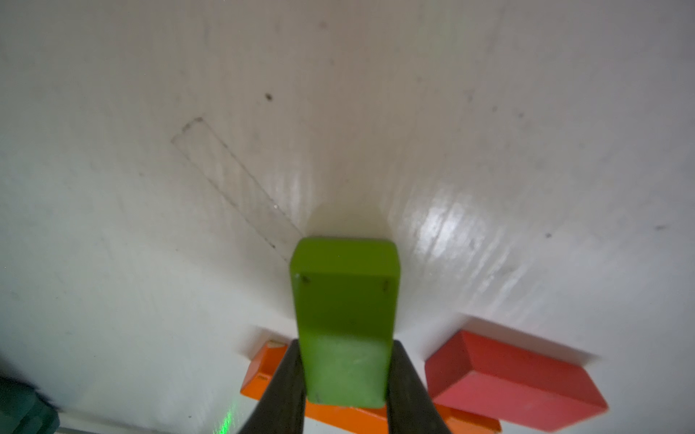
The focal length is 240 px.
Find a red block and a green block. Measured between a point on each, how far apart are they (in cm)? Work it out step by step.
Red block: at (491, 378), depth ≈ 8.7 cm
Green block: at (344, 273), depth ≈ 6.4 cm
Offset in the image plane ≈ 6.6 cm
Depth offset = 8.7 - 6.4 = 2.3 cm
Straight-line distance = √(offset in the image plane² + depth offset²) = √(6.6² + 2.3²) = 7.0 cm
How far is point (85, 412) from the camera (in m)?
0.20
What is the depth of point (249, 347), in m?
0.12
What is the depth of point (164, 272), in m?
0.09
